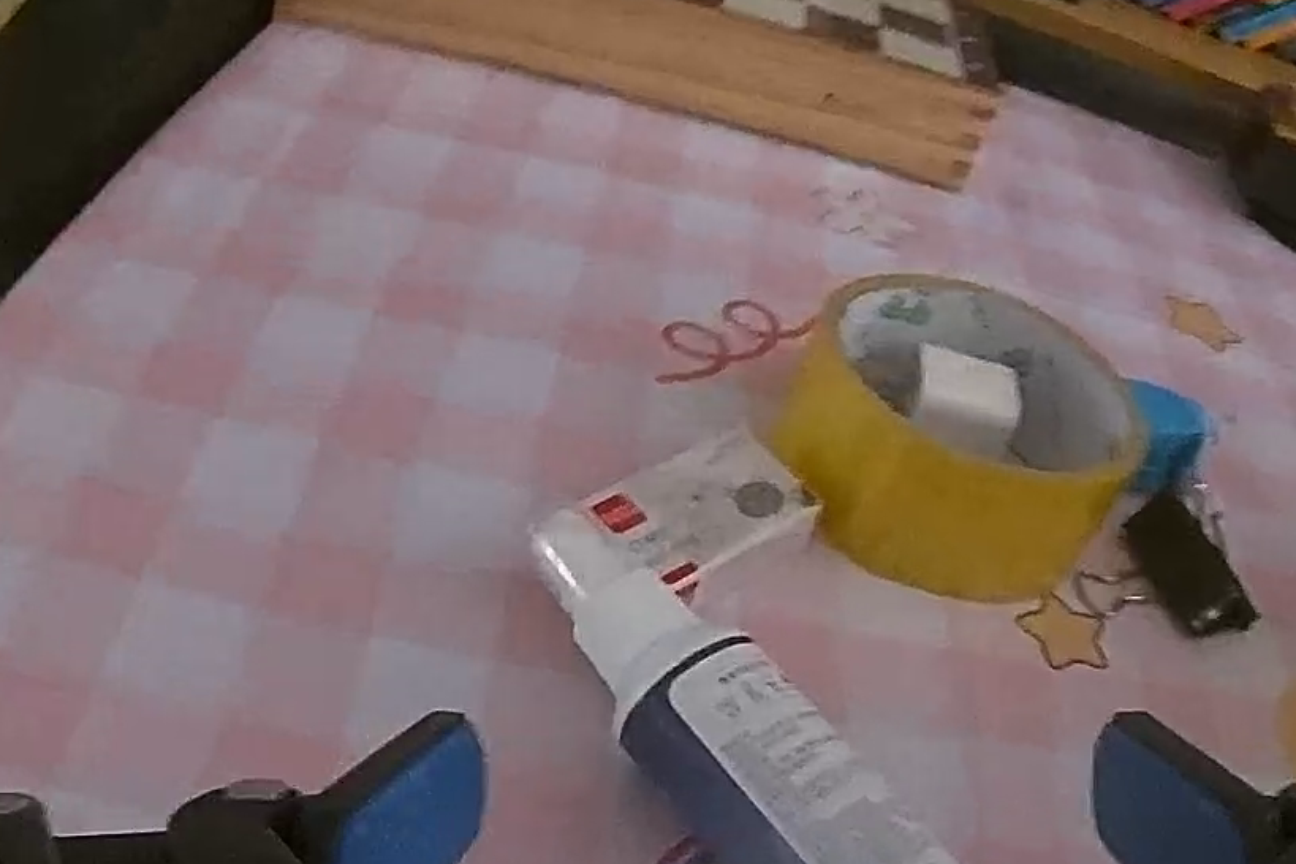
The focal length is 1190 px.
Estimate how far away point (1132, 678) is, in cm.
28.8
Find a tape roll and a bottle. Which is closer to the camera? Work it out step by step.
Tape roll: pixel (961, 458), depth ≈ 26.8 cm
Bottle: pixel (777, 792), depth ≈ 20.0 cm
Compare the depths: 20.0 < 26.8
Closer: bottle
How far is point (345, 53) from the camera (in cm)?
40.8
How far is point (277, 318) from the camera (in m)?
0.293
